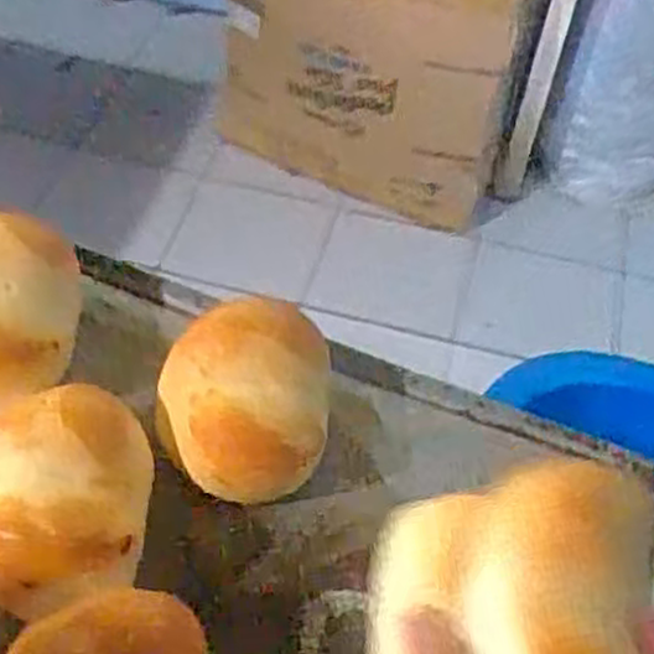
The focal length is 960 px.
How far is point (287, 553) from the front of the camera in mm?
484

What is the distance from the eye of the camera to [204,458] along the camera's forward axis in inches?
18.97

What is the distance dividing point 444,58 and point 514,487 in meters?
1.559

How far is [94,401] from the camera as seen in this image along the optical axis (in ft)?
1.528

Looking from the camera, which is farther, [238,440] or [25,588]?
[238,440]

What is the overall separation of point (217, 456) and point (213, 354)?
5.6cm

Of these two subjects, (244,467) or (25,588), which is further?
(244,467)

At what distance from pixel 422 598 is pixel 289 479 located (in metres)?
0.118

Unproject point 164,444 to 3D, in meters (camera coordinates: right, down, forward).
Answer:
(-0.085, 0.061, 0.497)

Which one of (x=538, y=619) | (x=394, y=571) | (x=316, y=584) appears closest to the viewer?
(x=538, y=619)

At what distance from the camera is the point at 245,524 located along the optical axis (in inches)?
19.36

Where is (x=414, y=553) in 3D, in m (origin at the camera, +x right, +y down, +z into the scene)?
(0.036, 0.094, 0.400)

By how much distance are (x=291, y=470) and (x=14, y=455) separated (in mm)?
135

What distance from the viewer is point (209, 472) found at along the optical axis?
0.484 metres

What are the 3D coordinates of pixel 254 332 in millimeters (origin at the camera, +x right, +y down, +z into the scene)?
(-39, 3, 507)

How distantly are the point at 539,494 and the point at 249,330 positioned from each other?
7.45 inches

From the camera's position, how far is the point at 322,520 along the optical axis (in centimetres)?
49.0

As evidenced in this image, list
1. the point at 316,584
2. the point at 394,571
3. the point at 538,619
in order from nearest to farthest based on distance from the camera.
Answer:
the point at 538,619
the point at 394,571
the point at 316,584

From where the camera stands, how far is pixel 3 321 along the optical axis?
19.23 inches

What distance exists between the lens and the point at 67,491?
438mm

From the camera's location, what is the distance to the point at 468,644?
370 mm

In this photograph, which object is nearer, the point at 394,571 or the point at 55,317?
the point at 394,571

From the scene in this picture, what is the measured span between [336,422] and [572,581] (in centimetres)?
16.9
